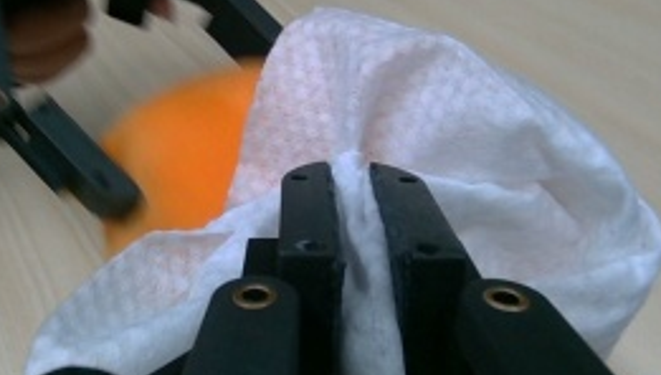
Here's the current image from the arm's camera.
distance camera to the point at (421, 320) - 0.08 m
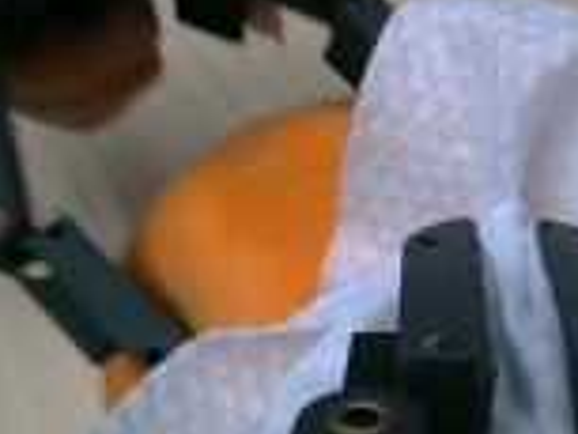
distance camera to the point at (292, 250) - 0.12 m
